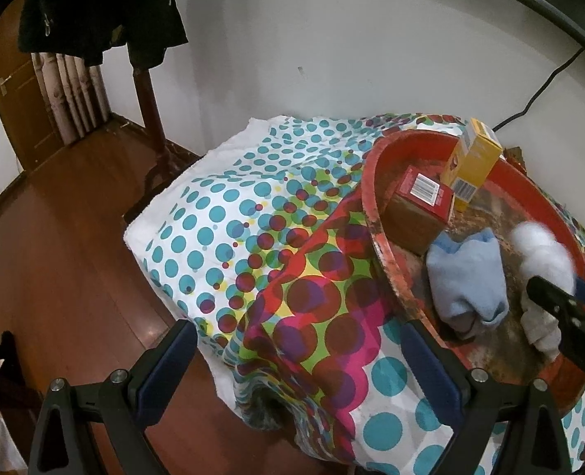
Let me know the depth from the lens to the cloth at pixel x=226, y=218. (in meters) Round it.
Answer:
Somewhere near 0.34m.
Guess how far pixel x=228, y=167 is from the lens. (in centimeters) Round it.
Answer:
I'd estimate 47cm.
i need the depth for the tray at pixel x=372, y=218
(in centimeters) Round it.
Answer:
Estimated at 15cm.
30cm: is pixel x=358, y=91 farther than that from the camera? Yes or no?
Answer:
Yes
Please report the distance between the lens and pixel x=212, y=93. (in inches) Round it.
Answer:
I'd say 30in.
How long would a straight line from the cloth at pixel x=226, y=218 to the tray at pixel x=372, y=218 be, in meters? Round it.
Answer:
0.23m
